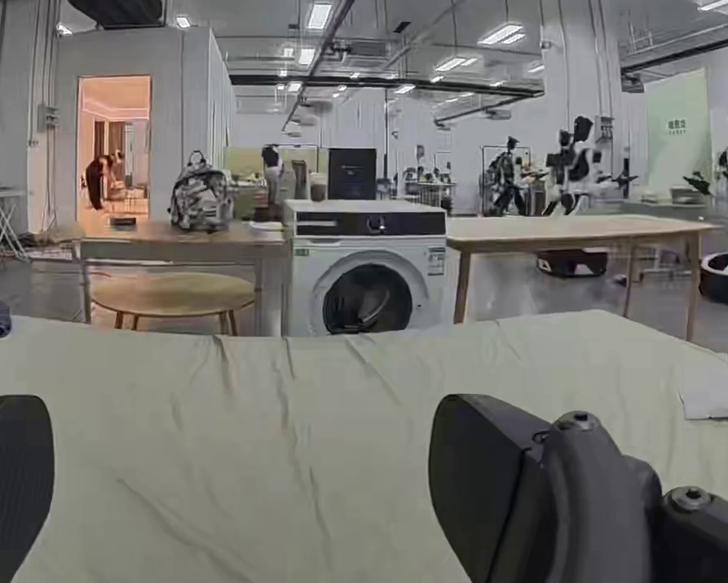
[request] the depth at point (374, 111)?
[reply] ~8465 millimetres
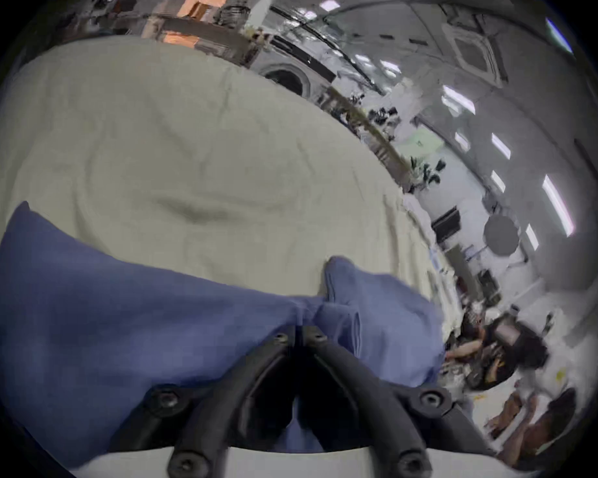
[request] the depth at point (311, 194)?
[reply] ~233 millimetres
